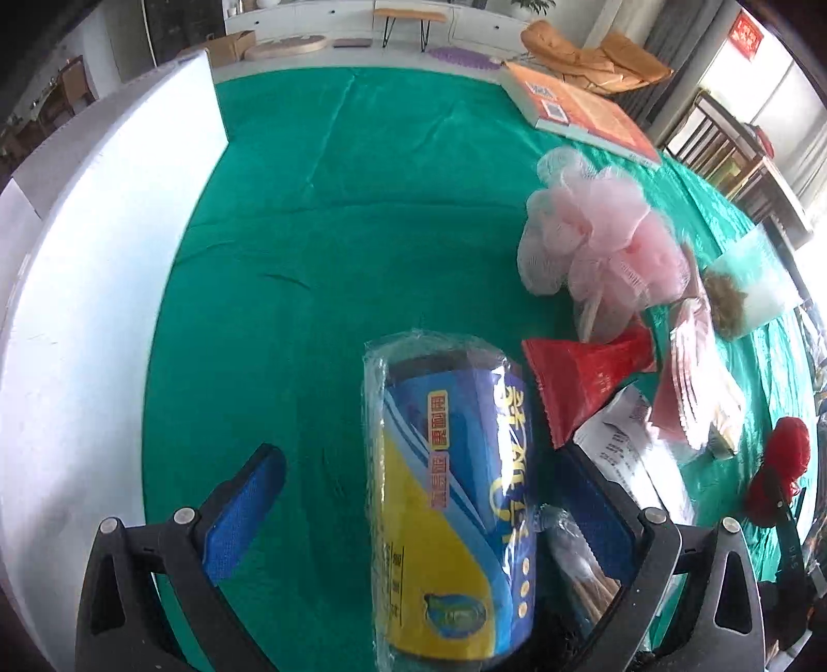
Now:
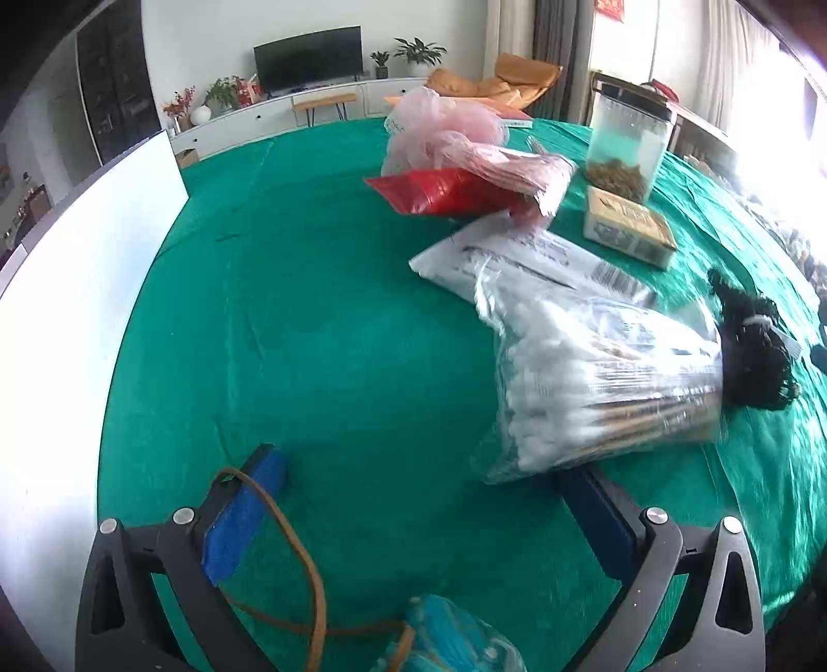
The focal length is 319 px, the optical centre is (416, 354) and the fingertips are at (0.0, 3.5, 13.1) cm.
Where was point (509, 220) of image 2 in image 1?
[647, 406]
